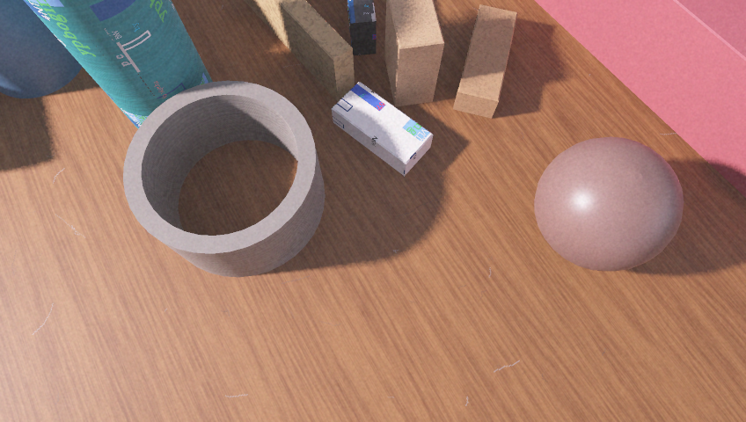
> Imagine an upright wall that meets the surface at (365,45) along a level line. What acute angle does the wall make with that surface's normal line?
around 90 degrees
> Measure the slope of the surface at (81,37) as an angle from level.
around 90 degrees
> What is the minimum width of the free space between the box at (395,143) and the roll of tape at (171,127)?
around 2.4 cm
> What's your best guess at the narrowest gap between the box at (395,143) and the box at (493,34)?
around 3.0 cm
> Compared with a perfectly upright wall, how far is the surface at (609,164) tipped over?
around 67 degrees
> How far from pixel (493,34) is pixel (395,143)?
around 9.6 cm
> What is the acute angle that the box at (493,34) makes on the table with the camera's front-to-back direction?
around 15 degrees
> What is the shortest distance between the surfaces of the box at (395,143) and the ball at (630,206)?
around 6.4 cm
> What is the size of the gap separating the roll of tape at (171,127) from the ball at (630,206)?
around 11.2 cm
